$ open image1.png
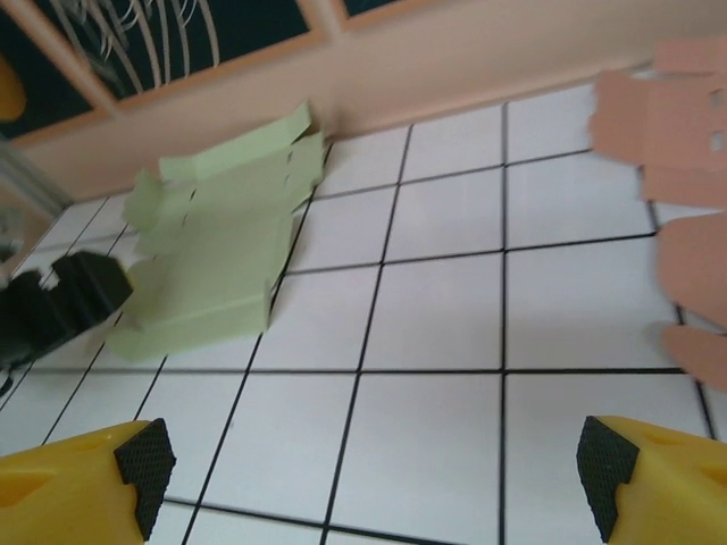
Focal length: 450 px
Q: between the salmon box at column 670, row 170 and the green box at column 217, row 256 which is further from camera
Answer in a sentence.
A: When the salmon box at column 670, row 170 and the green box at column 217, row 256 are compared by camera distance, the farther is the green box.
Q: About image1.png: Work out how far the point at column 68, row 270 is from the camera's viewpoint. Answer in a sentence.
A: Relative to the camera, the point at column 68, row 270 sits at a depth of 0.366 m.
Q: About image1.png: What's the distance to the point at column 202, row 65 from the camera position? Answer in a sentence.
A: The camera is separated from the point at column 202, row 65 by 0.532 m.
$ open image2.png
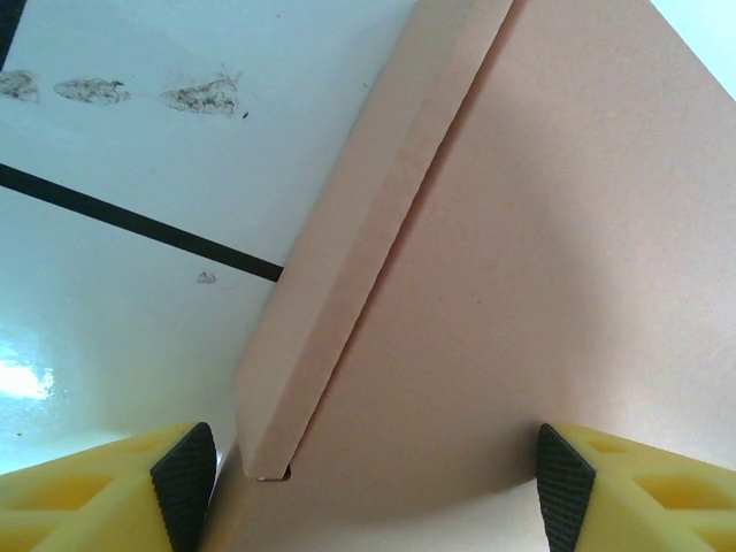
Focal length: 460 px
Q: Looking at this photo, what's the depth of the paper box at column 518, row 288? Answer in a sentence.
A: Along the camera's viewing axis, the paper box at column 518, row 288 is 0.085 m out.
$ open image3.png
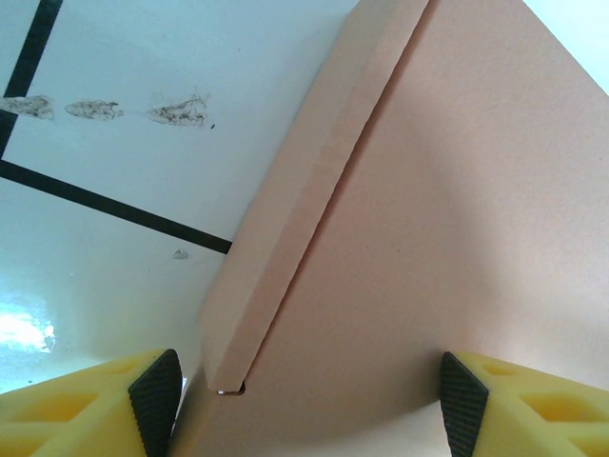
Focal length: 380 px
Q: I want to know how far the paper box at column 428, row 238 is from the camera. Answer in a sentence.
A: The camera sees the paper box at column 428, row 238 at a depth of 0.084 m.
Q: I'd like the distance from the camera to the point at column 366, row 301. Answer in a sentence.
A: From the viewpoint of this photo, the point at column 366, row 301 is 0.081 m away.
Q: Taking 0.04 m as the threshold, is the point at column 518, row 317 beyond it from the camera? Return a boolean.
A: true
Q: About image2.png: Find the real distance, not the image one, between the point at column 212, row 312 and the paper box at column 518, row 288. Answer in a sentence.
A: distance from the point at column 212, row 312 to the paper box at column 518, row 288 is roughly 0.066 m
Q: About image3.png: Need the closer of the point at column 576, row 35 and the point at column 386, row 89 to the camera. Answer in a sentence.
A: Comparing the point at column 576, row 35 with the point at column 386, row 89, the nearer to the camera is the point at column 386, row 89.
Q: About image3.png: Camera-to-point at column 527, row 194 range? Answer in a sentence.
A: Seen from the camera, the point at column 527, row 194 lies at a depth of 0.092 m.
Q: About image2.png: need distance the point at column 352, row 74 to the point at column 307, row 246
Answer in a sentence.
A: The estimated distance from the point at column 307, row 246 to the point at column 352, row 74 is 0.042 m.
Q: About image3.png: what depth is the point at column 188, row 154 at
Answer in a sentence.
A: The z-distance from the camera to the point at column 188, row 154 is 0.101 m.
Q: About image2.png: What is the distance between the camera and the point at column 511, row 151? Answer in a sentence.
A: Relative to the camera, the point at column 511, row 151 sits at a depth of 0.078 m.
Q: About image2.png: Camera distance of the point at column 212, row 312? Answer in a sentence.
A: The camera sees the point at column 212, row 312 at a depth of 0.103 m.
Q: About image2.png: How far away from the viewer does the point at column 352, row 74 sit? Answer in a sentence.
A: The distance between the lens and the point at column 352, row 74 is 0.104 m.
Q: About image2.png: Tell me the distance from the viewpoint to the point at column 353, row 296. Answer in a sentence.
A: The point at column 353, row 296 is at a depth of 0.074 m.
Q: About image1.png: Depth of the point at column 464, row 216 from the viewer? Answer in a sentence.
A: The range from the camera to the point at column 464, row 216 is 0.377 m.
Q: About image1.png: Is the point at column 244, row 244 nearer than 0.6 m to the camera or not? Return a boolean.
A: true
